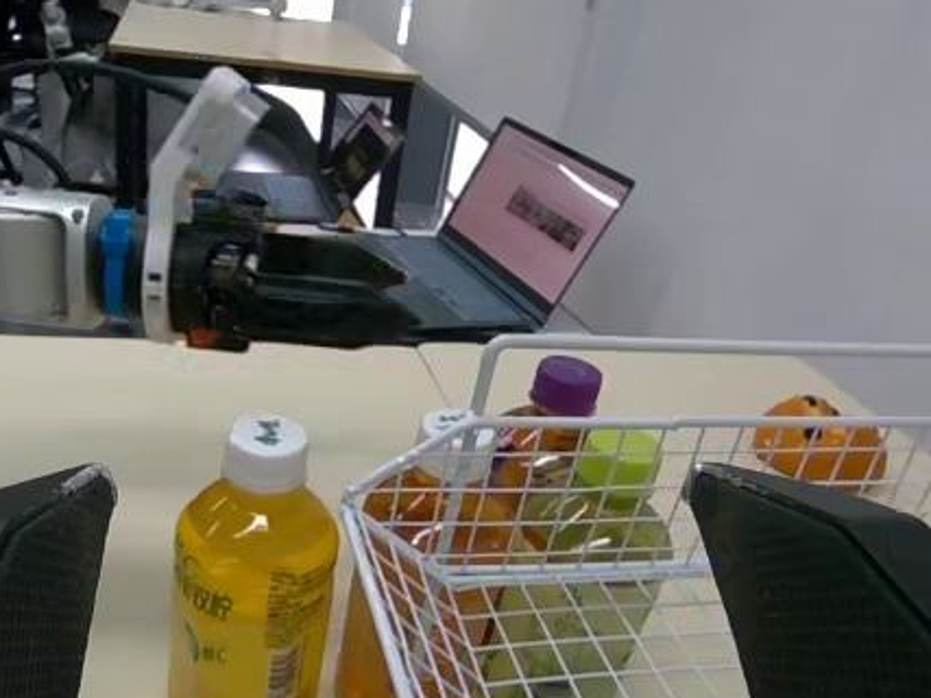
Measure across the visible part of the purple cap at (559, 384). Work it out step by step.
Physical span ≈ 2.6 cm
Endpoints: (536, 379), (597, 394)
Apparent span = √((597 - 536)² + (394 - 379)²) = 63 px
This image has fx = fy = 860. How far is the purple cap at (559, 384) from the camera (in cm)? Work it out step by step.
Distance = focal length × physical span / apparent span = 860 × 2.6 / 63 = 35.5 cm
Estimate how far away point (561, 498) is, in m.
0.32
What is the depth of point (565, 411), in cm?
35.8
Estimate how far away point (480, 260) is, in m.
1.21
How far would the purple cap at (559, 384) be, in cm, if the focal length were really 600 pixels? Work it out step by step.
Distance = focal length × physical span / apparent span = 600 × 2.6 / 63 = 24.8 cm
